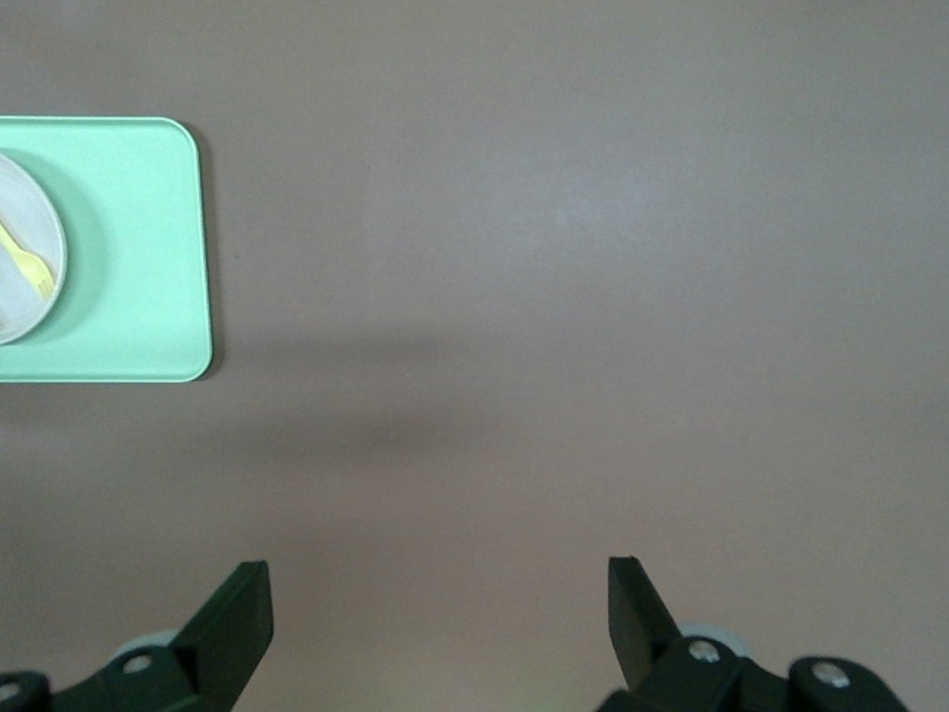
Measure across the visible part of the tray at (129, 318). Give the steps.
Actual size ≈ 26.7 cm
Edge pixels: (106, 119), (106, 380)
Size in pixels = 380 - 119 = 261 px
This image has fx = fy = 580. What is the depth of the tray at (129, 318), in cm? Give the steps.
Depth = focal length · actual size / size in pixels = 580 · 26.7 / 261 = 59.3 cm
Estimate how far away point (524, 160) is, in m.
0.571
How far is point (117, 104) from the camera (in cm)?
56.4
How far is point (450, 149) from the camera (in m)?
0.569
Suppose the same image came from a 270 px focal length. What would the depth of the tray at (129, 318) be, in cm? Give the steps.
Depth = focal length · actual size / size in pixels = 270 · 26.7 / 261 = 27.6 cm
